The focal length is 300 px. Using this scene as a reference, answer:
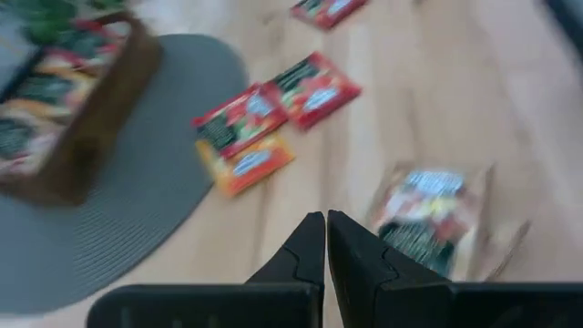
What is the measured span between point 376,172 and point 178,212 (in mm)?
163

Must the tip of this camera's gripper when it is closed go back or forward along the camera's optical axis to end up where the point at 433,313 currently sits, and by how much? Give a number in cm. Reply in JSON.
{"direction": "back", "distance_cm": 7.0}

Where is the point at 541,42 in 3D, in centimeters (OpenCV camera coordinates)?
(18.9, -9.5, 22.3)

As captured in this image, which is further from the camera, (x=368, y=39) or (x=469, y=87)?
(x=368, y=39)

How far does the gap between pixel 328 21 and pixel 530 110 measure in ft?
0.68

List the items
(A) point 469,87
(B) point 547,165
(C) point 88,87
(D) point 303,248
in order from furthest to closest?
(C) point 88,87, (A) point 469,87, (B) point 547,165, (D) point 303,248

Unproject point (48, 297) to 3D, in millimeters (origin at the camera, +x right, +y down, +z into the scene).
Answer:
(-204, 109, 243)

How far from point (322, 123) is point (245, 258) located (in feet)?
0.41

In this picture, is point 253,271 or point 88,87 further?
point 88,87

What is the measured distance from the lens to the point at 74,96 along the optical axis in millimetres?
334

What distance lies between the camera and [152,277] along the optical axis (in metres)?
0.22

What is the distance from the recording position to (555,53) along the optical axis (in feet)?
0.70

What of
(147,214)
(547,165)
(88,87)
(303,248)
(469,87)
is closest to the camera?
(303,248)

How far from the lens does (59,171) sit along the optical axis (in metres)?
0.28

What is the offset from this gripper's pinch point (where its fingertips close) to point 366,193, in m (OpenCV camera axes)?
(0.040, -0.001, 0.094)

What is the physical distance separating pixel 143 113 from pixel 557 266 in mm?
384

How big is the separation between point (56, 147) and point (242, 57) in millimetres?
208

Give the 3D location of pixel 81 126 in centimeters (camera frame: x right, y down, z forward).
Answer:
(-21.9, -4.2, 30.1)

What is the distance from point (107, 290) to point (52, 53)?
0.30 m

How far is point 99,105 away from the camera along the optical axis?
319 millimetres

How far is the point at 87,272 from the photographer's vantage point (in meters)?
0.24

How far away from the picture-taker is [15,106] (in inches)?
12.19

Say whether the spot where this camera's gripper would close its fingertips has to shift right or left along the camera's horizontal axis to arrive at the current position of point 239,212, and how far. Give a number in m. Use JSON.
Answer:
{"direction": "left", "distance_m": 0.053}

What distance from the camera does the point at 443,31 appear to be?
26.1 centimetres

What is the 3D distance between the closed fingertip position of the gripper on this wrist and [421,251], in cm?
8.2

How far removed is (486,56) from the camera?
0.23 m
